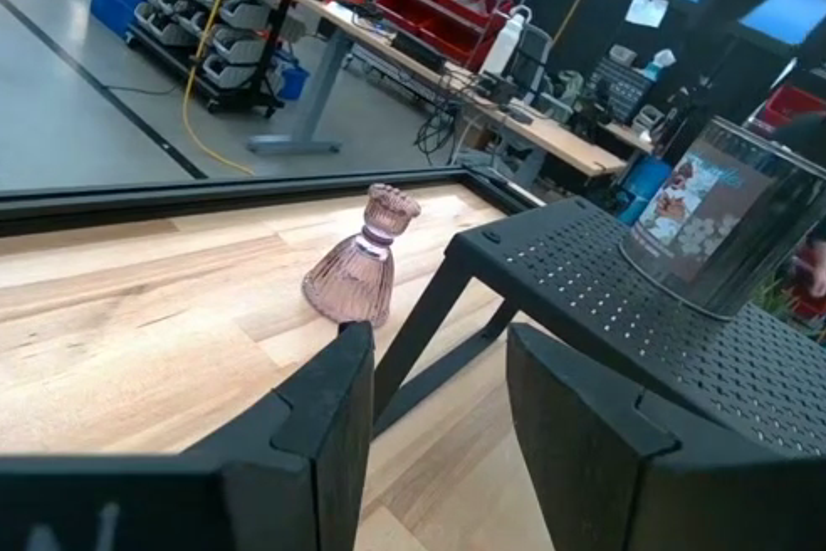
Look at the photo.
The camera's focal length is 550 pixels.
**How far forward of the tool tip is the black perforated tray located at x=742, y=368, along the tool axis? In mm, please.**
Around 120 millimeters.

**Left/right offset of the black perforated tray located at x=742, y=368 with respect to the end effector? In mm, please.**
150 millimeters to the right.

